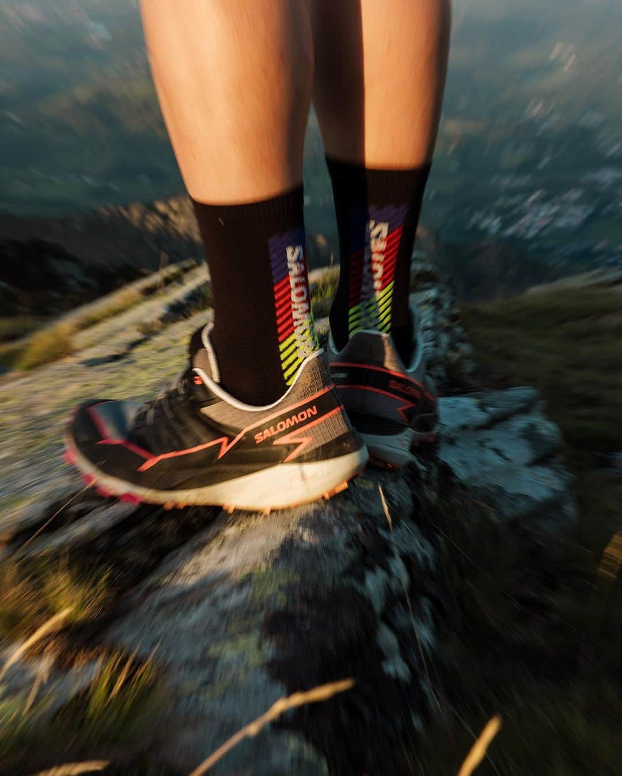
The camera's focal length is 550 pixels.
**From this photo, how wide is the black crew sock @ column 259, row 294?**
~8.9 cm

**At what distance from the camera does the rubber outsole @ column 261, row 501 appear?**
~53.6 cm

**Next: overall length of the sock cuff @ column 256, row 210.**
~9.2 cm

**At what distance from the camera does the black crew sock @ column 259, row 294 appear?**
~50.9 cm

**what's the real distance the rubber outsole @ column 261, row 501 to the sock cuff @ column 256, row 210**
~27.1 cm

